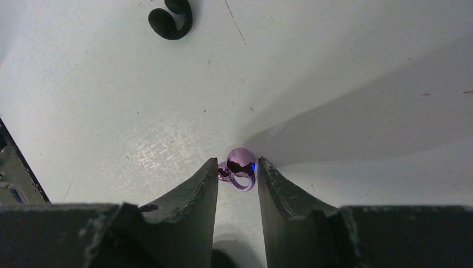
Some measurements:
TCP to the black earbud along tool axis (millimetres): 57
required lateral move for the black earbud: left
